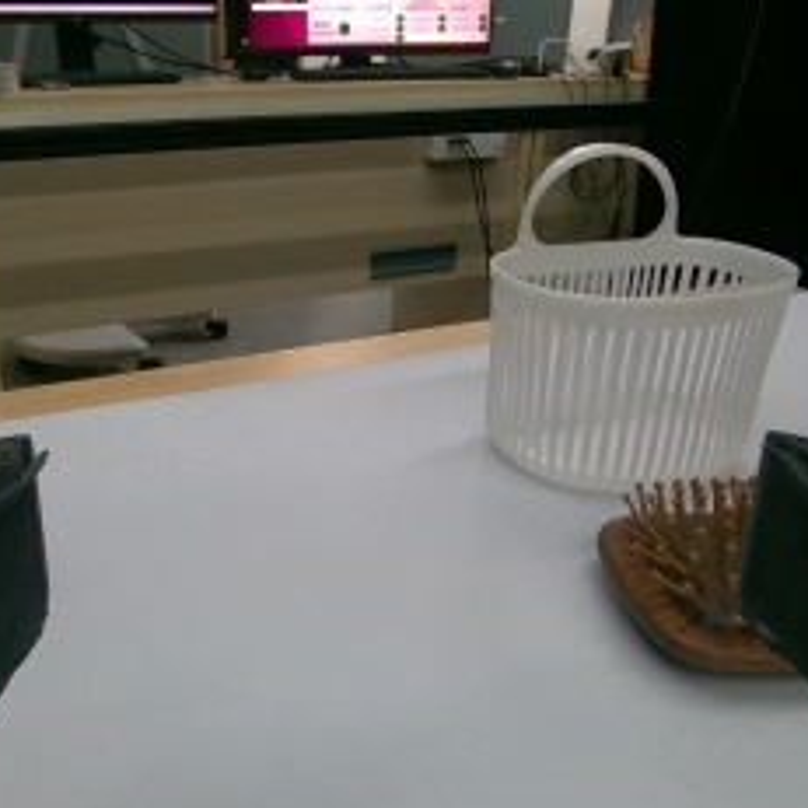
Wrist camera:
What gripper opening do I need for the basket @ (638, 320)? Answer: 11.8 centimetres wide.
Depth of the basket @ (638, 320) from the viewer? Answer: 29.6 centimetres or so.
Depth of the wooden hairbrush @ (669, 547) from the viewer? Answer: Approximately 27.8 centimetres.
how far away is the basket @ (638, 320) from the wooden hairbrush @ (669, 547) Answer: approx 8.8 centimetres
